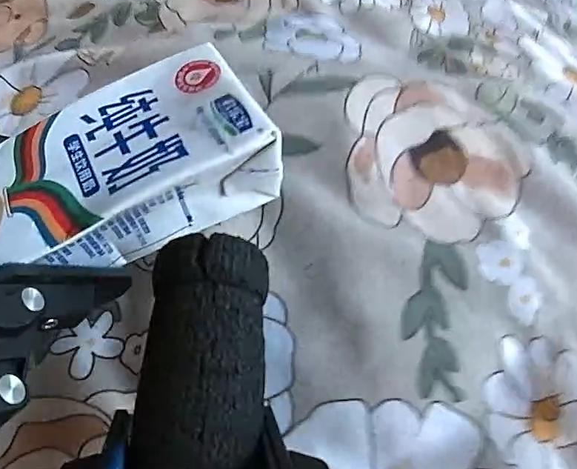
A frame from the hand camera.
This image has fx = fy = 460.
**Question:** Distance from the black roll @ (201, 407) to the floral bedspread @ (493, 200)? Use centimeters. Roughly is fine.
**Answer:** 15

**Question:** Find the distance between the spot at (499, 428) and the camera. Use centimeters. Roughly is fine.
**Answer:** 13

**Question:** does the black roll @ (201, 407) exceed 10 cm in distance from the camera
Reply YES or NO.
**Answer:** NO.

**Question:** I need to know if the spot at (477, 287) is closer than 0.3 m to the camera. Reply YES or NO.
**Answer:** YES.

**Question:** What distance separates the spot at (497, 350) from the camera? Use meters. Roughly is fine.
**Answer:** 0.14

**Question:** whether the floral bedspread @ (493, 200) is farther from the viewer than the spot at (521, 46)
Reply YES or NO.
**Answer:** NO.

